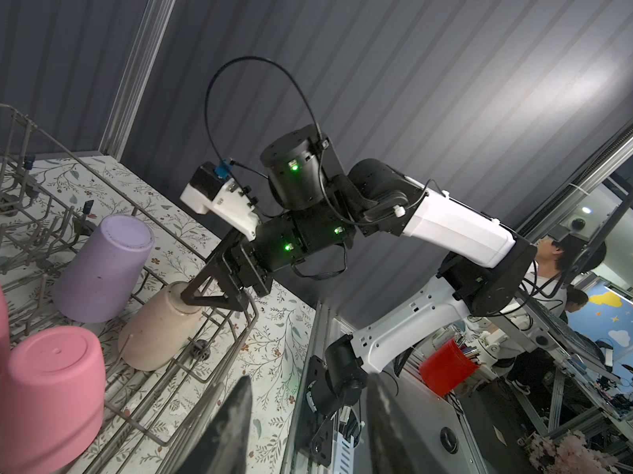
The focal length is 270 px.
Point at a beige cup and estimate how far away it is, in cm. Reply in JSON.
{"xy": [164, 321], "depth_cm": 32.4}
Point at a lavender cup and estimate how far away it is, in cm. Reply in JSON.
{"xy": [93, 287], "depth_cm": 32.8}
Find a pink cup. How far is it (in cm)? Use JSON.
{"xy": [48, 399], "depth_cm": 21.2}
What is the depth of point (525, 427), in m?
2.664
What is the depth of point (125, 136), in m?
0.749
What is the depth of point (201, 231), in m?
0.725
